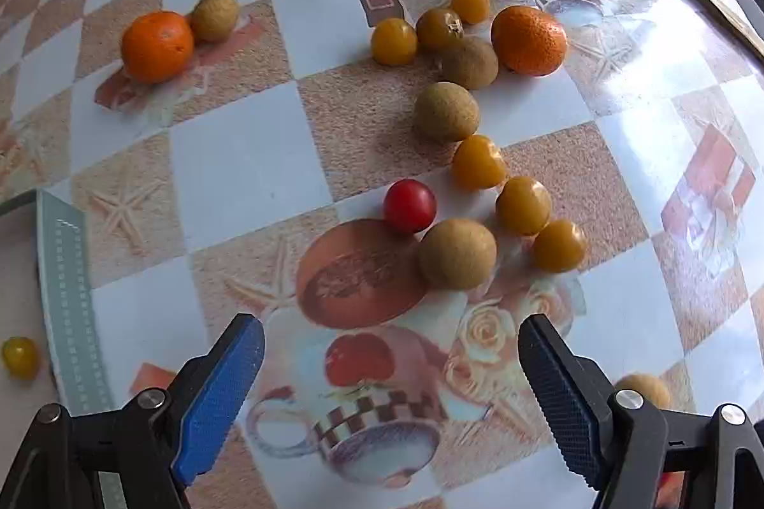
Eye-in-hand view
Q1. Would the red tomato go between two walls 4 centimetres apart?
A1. Yes.

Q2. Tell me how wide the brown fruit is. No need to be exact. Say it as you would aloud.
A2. Three centimetres.

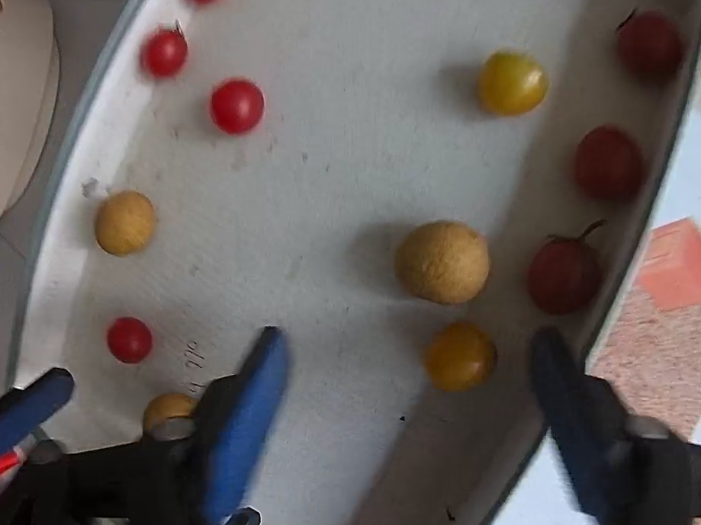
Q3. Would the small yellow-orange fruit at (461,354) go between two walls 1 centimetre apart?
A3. No.

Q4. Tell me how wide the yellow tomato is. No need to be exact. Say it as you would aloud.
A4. Two centimetres.

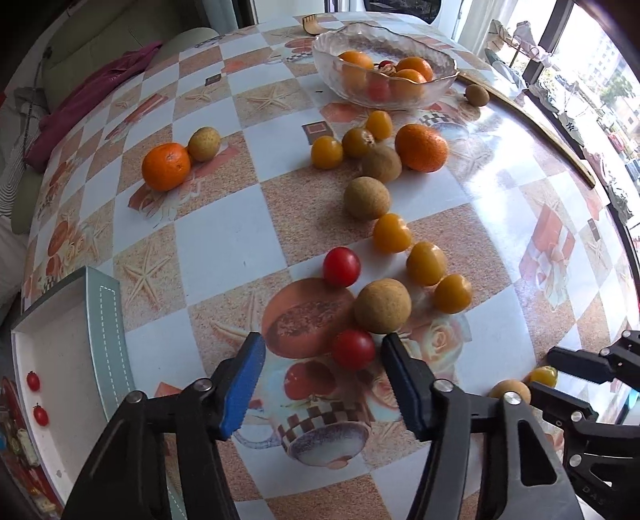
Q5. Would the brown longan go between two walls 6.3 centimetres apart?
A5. Yes.

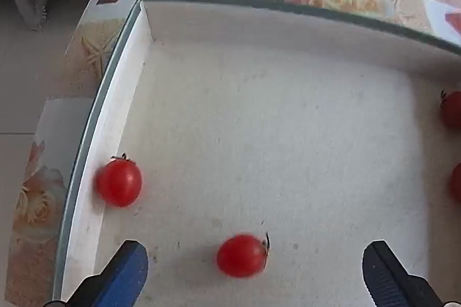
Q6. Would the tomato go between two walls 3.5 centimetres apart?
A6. Yes.

